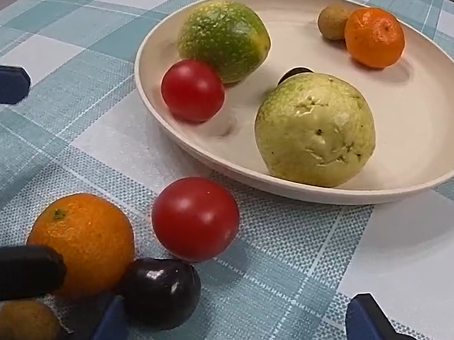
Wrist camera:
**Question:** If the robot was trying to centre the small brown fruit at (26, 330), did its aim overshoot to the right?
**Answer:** yes

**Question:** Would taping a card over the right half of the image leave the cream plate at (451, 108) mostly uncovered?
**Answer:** no

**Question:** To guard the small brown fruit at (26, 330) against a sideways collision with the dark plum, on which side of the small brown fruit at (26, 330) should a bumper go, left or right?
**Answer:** right

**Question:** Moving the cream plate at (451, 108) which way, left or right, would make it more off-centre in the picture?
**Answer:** right

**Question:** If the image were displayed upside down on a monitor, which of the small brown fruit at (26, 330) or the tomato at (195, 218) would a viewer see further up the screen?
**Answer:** the small brown fruit

